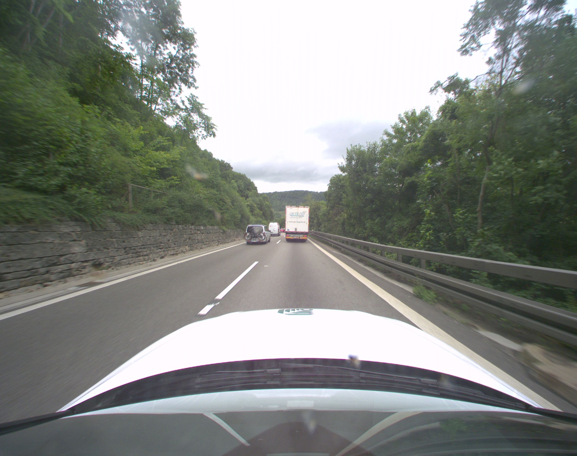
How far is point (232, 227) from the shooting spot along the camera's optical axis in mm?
24748

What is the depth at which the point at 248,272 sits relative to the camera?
7.36 m

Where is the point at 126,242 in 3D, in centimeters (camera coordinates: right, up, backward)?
(-658, -62, -853)

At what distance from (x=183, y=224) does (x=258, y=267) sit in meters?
7.62

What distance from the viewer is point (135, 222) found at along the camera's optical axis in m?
9.14

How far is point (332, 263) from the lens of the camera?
362 inches

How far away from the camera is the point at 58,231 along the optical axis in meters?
6.18

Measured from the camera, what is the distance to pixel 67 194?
721 cm

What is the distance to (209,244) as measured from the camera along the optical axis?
16.4 m

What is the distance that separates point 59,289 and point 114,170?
487 cm

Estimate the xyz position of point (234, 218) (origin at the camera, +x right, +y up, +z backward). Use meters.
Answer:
(-6.90, 0.94, -25.62)

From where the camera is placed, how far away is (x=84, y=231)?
6.95 m

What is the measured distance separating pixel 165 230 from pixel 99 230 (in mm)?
3966

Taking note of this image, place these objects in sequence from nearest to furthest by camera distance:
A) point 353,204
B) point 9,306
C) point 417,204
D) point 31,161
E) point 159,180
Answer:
1. point 9,306
2. point 31,161
3. point 159,180
4. point 417,204
5. point 353,204

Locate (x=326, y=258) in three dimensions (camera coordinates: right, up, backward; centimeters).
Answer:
(171, -157, -1070)

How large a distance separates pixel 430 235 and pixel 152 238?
46.2 ft

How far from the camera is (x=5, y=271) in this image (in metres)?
4.79

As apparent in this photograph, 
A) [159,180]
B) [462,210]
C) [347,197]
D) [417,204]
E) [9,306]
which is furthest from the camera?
[347,197]

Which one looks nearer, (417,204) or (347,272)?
(347,272)

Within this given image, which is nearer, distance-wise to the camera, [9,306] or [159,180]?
[9,306]

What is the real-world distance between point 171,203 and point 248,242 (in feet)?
23.4

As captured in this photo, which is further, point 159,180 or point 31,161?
point 159,180

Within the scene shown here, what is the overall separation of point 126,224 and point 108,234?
0.91 meters
